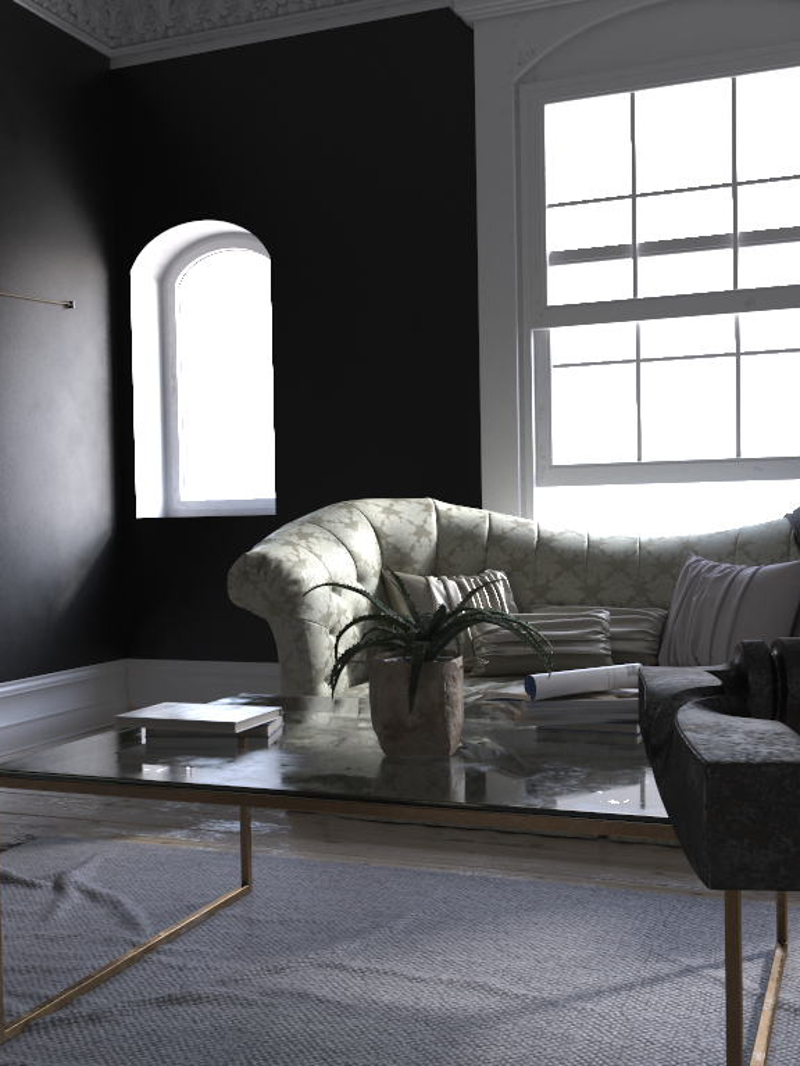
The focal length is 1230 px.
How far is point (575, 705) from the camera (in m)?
2.780
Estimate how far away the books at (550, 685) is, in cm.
280.3
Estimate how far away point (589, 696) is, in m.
2.776
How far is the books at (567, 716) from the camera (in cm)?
280.3
